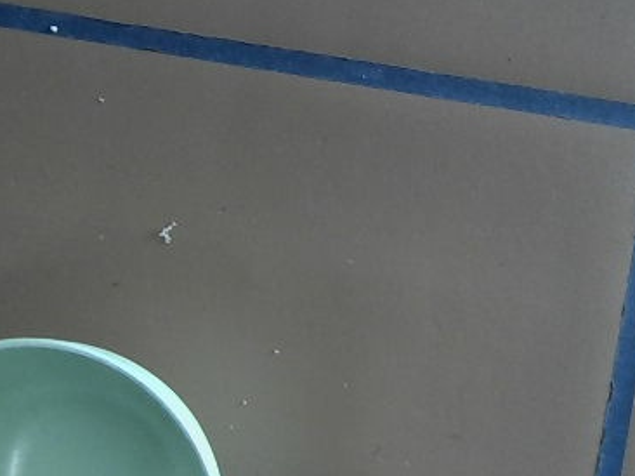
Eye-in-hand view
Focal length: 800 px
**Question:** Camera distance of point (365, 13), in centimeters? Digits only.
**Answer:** 31.3

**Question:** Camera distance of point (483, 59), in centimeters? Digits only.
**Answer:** 30.9

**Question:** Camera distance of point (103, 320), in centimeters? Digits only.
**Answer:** 33.0

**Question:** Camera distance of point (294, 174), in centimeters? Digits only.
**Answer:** 31.9

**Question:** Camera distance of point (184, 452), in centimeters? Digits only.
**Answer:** 31.0

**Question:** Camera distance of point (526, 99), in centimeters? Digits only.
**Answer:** 30.8

